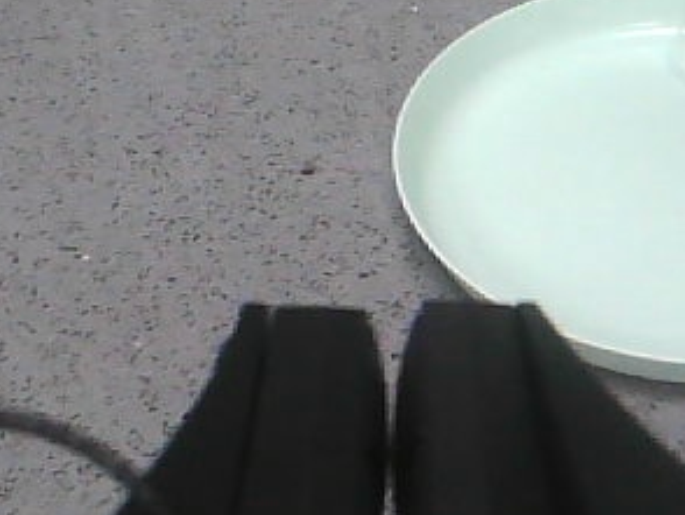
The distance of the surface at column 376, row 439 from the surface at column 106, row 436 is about 239 mm.
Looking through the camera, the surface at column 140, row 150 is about 412 mm away.
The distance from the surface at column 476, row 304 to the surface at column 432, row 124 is 272 mm.
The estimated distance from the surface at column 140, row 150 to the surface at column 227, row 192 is 42 mm.
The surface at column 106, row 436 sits 324 mm from the camera.
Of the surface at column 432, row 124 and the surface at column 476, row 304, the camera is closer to the surface at column 476, row 304.
